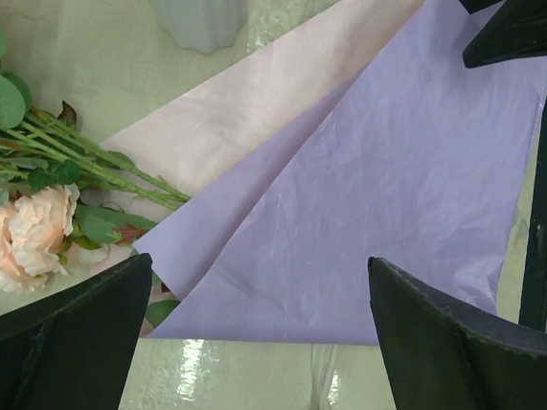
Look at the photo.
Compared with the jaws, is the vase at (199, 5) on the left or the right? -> Left
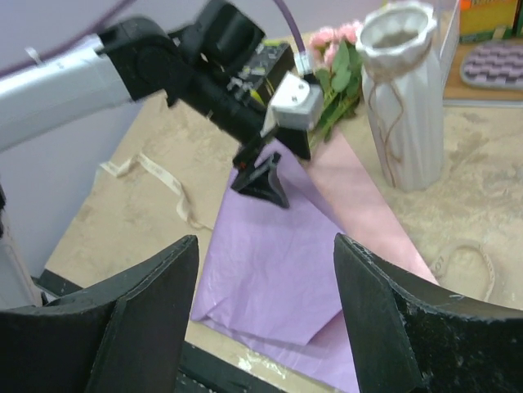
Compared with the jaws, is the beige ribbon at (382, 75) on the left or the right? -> Right
